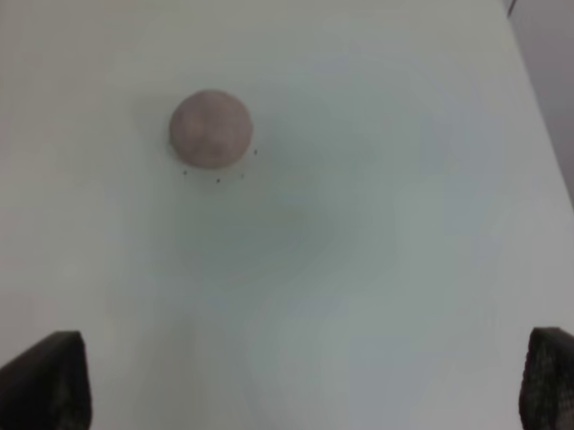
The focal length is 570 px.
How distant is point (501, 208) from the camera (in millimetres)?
420

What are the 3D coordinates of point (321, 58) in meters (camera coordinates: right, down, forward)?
(0.030, -0.138, 0.510)

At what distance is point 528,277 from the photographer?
0.386 meters

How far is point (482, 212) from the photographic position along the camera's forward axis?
1.367 feet

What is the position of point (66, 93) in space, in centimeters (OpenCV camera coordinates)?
(-17.8, -9.8, 47.1)

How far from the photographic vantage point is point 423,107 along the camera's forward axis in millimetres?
479

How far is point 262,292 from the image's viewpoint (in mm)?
373

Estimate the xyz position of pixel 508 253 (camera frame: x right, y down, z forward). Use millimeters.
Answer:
(152, 26, 397)

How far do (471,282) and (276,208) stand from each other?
5.58 inches

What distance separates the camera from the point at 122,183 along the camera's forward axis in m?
0.418

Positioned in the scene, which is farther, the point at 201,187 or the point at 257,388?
the point at 201,187

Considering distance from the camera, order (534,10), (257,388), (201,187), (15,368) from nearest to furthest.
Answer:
(15,368), (257,388), (201,187), (534,10)

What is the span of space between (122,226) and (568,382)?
1.105ft

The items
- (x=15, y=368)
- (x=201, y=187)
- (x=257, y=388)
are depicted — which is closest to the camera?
(x=15, y=368)

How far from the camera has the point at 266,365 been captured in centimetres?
34.6

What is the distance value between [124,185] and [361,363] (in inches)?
8.22

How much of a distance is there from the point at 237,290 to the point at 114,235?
0.309 feet

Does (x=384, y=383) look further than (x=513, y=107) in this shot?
No

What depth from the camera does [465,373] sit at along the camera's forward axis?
0.347 meters

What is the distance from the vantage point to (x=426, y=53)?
518mm

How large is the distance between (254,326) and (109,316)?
9.1 centimetres

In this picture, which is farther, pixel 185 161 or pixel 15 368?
pixel 185 161

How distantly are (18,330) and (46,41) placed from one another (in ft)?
0.904
